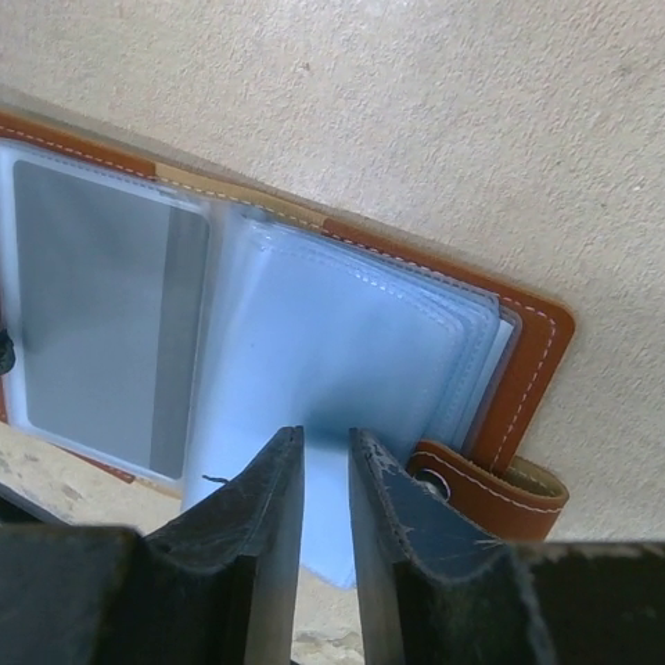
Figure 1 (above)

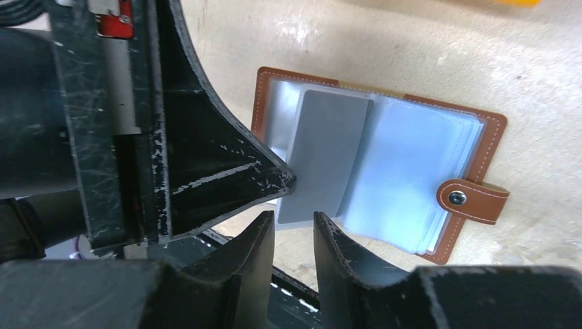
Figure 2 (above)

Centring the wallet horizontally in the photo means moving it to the left.
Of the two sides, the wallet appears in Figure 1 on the left.
